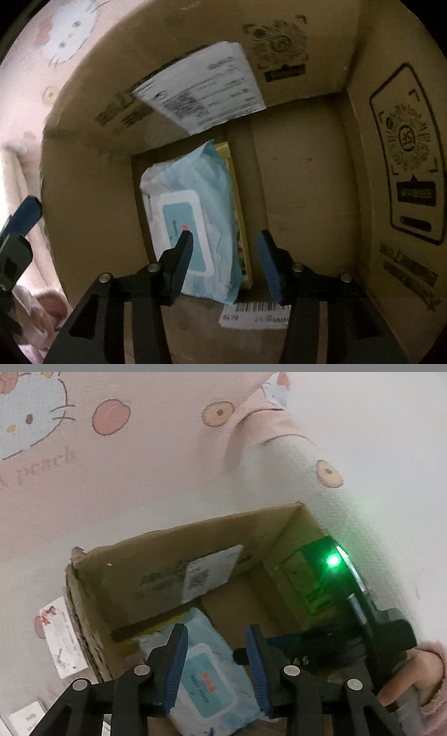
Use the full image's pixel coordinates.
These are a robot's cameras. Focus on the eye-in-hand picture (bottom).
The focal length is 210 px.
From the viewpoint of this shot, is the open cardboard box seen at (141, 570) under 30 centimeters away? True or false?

True.

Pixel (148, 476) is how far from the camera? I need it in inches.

14.7 inches.

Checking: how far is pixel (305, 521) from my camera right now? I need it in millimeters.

283 millimeters.

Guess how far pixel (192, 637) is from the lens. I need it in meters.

0.235 meters.

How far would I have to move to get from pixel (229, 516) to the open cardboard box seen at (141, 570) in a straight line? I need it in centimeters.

9.4 centimeters.

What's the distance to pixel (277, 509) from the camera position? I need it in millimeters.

249 millimeters.

